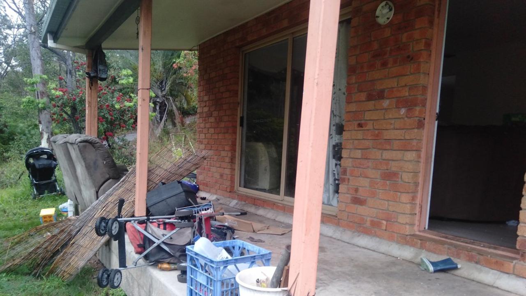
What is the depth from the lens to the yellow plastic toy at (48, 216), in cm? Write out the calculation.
Edge pixels: (39, 215), (56, 215)
Physical size parallel to the image plane ≈ 26.6 cm
Size in pixels = 56 - 39 = 17 px
Focal length ≈ 340 px
Distance = focal length × physical size / size in pixels = 340 × 26.6 / 17 = 532.0 cm
